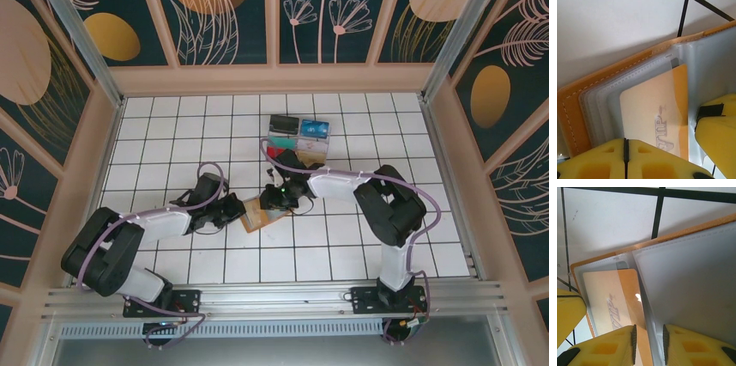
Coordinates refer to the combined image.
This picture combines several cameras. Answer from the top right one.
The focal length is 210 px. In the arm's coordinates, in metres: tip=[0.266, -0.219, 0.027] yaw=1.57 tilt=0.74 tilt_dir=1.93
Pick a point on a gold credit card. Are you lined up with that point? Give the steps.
Gold credit card: at (653, 115)
Spot straight below the gripper: (603, 134)
Error right in the image ≈ 0.025 m
Error up in the image ≈ 0.007 m
Image right, in the arm's axes = (cos(yaw), sin(yaw)) = (cos(1.57), sin(1.57)) = (0.001, 1.000)
Image up, in the arm's axes = (-sin(yaw), cos(yaw)) = (-1.000, 0.001)
Move = error right * image right + error up * image up = 0.025 * (0.001, 1.000) + 0.007 * (-1.000, 0.001) = (-0.007, 0.025) m
Target = tip + move = (0.266, -0.219) + (-0.007, 0.025) = (0.259, -0.194) m
Length of the move = sqrt((-0.007)^2 + 0.025^2) = 0.026 m
Lined up (within 0.02 m)? 0.026 >= 0.02, so no
